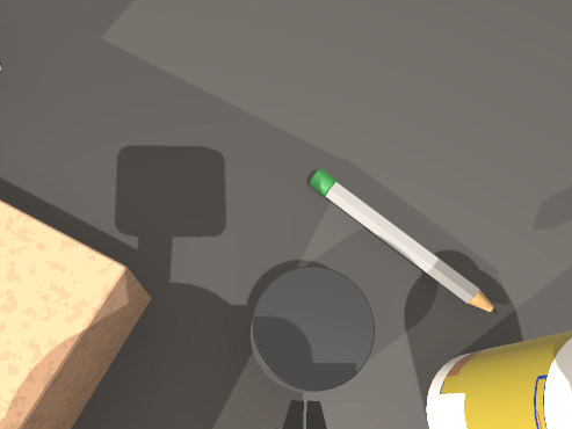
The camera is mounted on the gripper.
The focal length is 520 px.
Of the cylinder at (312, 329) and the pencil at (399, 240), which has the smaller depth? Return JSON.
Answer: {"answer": "cylinder"}
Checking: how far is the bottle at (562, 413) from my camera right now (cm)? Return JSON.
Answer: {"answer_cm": 14.0}
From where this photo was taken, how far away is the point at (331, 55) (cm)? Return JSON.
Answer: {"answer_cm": 30.6}
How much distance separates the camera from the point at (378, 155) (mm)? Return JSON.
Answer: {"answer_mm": 285}
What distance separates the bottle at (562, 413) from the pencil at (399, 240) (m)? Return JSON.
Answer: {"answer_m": 0.127}
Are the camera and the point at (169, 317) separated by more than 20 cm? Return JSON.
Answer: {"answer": true}
